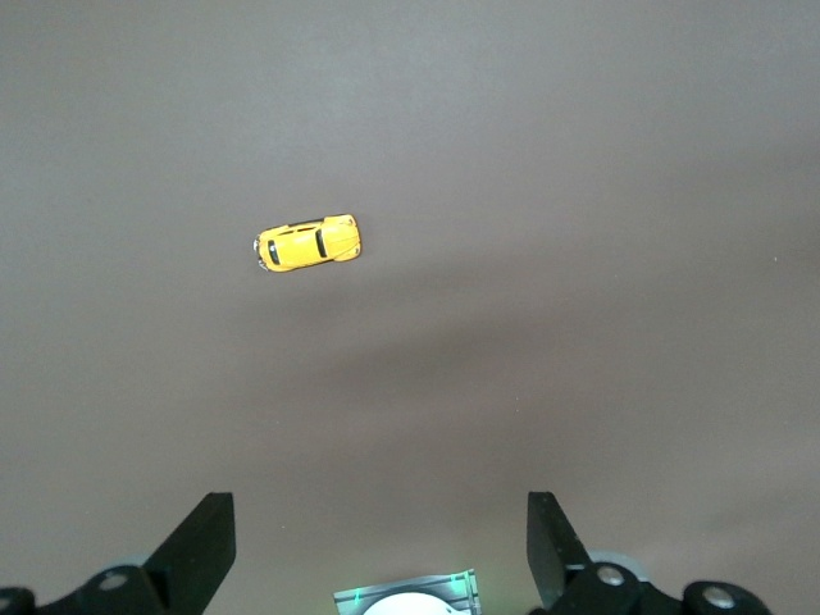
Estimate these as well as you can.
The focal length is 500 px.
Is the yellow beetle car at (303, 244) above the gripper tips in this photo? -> yes
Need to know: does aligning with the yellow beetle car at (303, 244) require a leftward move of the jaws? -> yes
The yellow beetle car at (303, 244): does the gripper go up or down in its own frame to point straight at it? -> up
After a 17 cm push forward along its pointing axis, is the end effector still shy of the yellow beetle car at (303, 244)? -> yes
